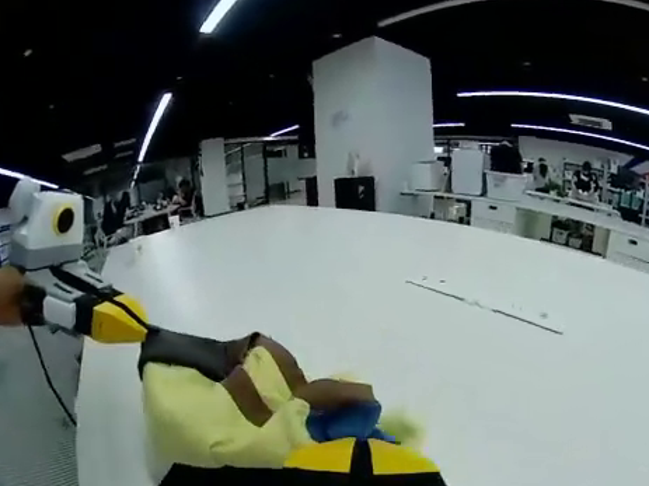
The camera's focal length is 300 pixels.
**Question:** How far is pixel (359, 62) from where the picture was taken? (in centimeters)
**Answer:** 281.1 centimeters.

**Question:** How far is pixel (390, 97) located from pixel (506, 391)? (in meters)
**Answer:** 3.216 meters.

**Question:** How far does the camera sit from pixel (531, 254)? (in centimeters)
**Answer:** 63.4 centimeters.

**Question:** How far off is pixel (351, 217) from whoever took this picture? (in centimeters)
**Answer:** 120.4 centimeters.

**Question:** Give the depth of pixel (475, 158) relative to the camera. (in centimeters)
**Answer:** 213.7 centimeters.

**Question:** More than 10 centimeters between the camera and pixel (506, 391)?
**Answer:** Yes.

